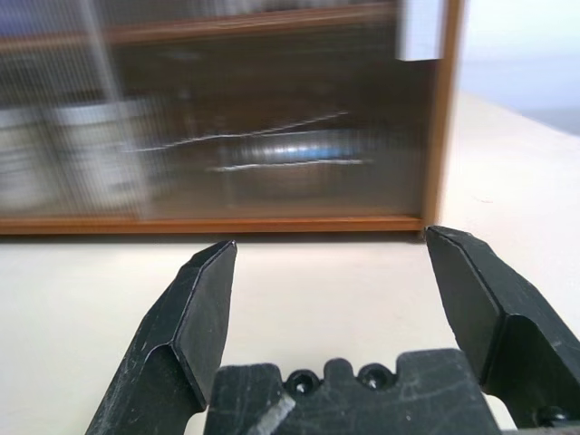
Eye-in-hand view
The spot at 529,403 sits 0.065 m from the camera.
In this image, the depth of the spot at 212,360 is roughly 0.081 m.
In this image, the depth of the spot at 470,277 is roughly 0.078 m.
